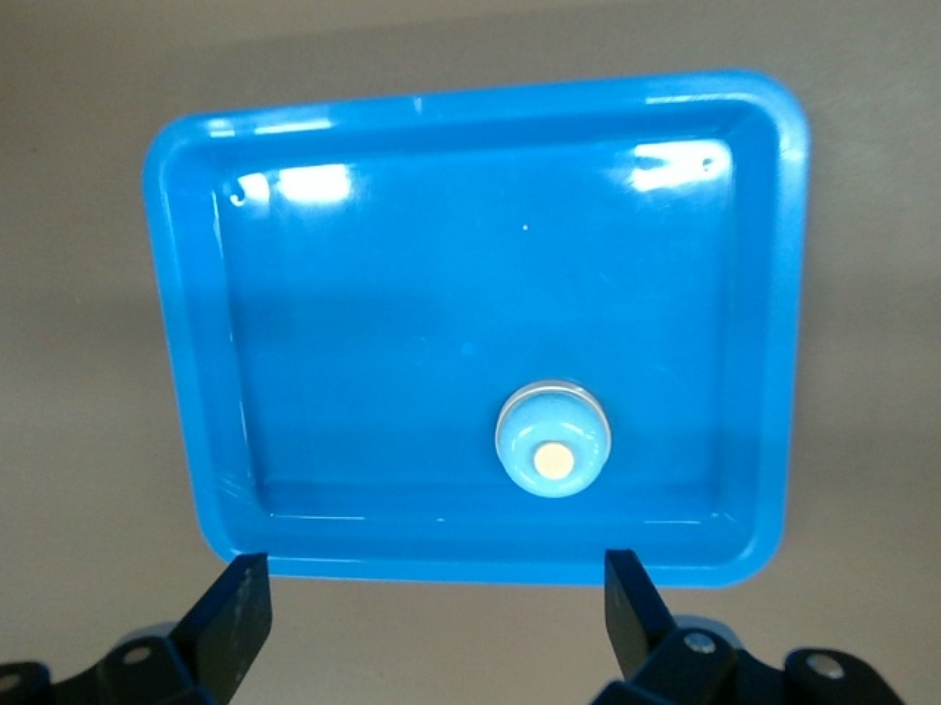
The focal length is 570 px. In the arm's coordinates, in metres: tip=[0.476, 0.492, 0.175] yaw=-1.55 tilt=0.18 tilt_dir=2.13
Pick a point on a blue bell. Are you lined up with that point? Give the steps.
Blue bell: pixel (552, 441)
Going straight down, the gripper lands at: (497, 396)
Gap right in the image ≈ 0.032 m
Gap up in the image ≈ -0.013 m
Image right, in the arm's axes = (cos(yaw), sin(yaw)) = (cos(-1.55), sin(-1.55)) = (0.021, -1.000)
Image up, in the arm's axes = (-sin(yaw), cos(yaw)) = (1.000, 0.021)
Move = gap right × image right + gap up × image up = 0.032 × (0.021, -1.000) + (-0.013) × (1.000, 0.021) = (-0.012, -0.032) m
Target = tip + move = (0.476, 0.492) + (-0.012, -0.032) = (0.464, 0.460) m
Distance to move = √((-0.012)² + (-0.032)²) = 0.034 m
Lined up (within 0.02 m)? 0.034 ≥ 0.02, so no
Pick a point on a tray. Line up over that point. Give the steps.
Tray: pixel (206, 441)
Going straight down, the gripper lands at: (497, 396)
Gap right in the image ≈ -0.168 m
Gap up in the image ≈ -0.024 m
Image right, in the arm's axes = (cos(yaw), sin(yaw)) = (cos(-1.55), sin(-1.55)) = (0.021, -1.000)
Image up, in the arm's axes = (-sin(yaw), cos(yaw)) = (1.000, 0.021)
Move = gap right × image right + gap up × image up = -0.168 × (0.021, -1.000) + (-0.024) × (1.000, 0.021) = (-0.028, 0.167) m
Target = tip + move = (0.476, 0.492) + (-0.028, 0.167) = (0.448, 0.659) m
Distance to move = √((-0.028)² + 0.167²) = 0.169 m
Lined up already (within 0.02 m)? 0.169 ≥ 0.02, so no
